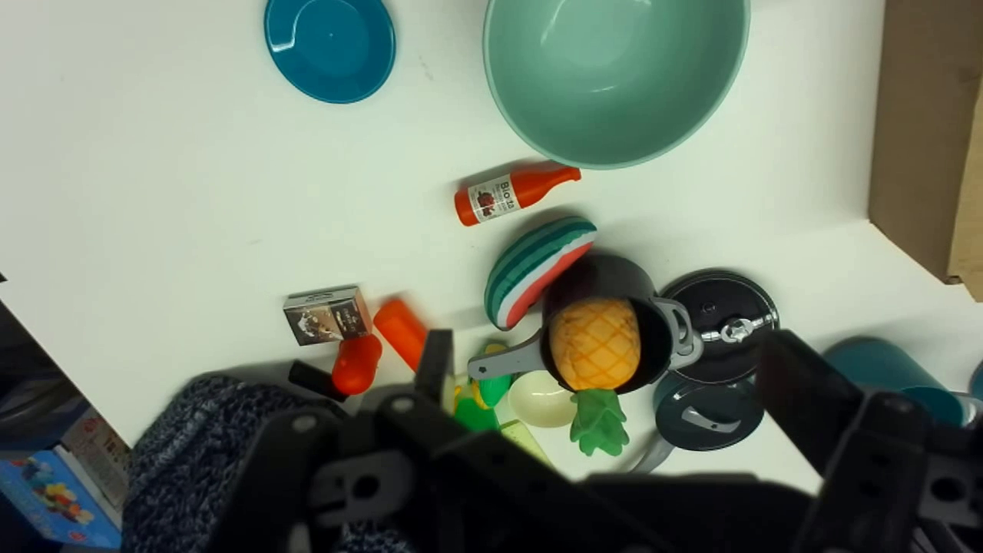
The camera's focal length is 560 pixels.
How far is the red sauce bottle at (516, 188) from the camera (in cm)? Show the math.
Actual size ≈ 3.3 cm
Opposite edges: (510, 171), (523, 208)
Size in pixels = √((523 − 510)² + (208 − 171)²) = 39 px
Depth = focal length × actual size ÷ size in pixels = 560 × 3.3 ÷ 39 = 47.4 cm
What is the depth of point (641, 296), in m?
0.467
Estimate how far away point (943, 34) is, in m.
0.370
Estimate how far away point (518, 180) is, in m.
0.476
